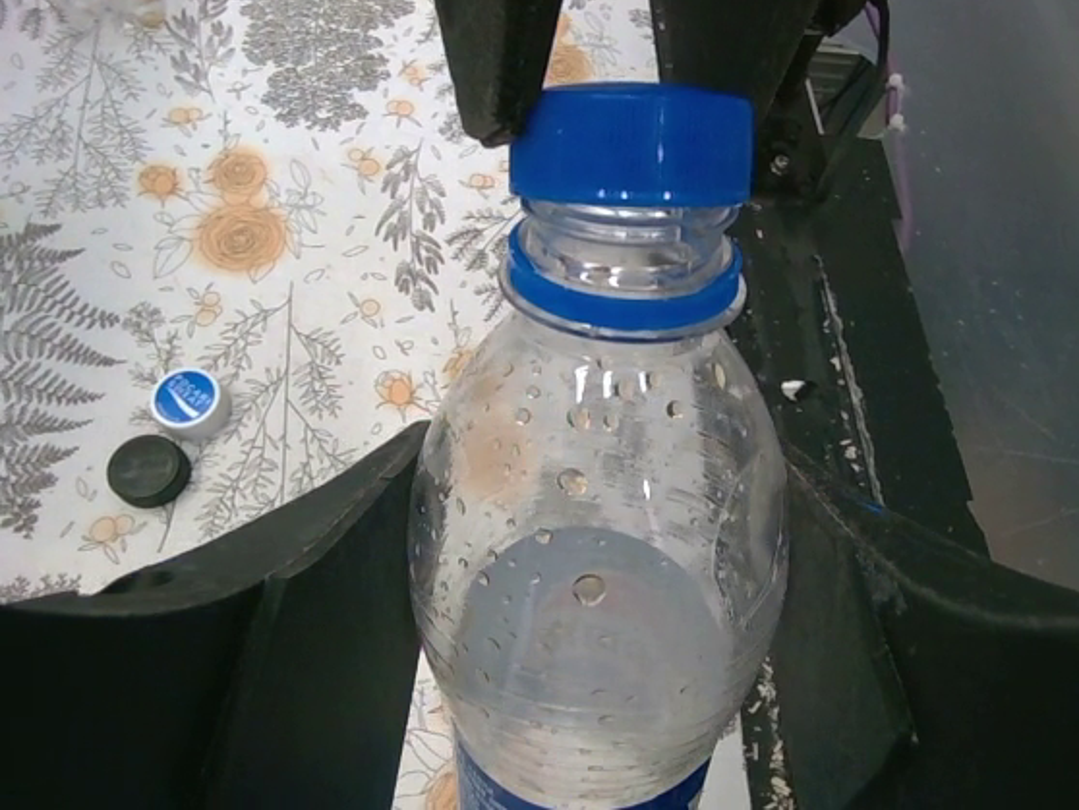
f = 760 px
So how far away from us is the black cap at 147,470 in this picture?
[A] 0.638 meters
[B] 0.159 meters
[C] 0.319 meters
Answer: C
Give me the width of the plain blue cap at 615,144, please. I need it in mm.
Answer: 13 millimeters.
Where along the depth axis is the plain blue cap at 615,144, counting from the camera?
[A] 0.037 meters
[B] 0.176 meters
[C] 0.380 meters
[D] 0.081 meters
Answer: D
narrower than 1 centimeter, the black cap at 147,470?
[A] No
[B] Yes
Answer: A
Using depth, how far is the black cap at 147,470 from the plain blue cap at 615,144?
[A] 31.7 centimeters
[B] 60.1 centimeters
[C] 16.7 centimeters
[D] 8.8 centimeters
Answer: A
